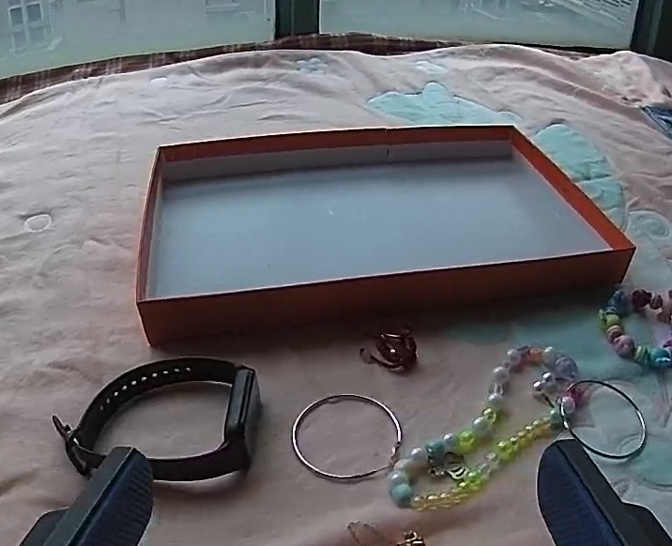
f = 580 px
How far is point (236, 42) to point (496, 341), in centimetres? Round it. About 58 centimetres
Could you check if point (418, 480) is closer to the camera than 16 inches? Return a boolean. True
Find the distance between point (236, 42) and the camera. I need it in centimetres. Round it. About 72 centimetres
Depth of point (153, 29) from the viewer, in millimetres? About 678 millimetres
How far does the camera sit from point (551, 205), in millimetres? About 421 millimetres
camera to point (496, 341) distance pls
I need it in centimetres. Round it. About 31 centimetres
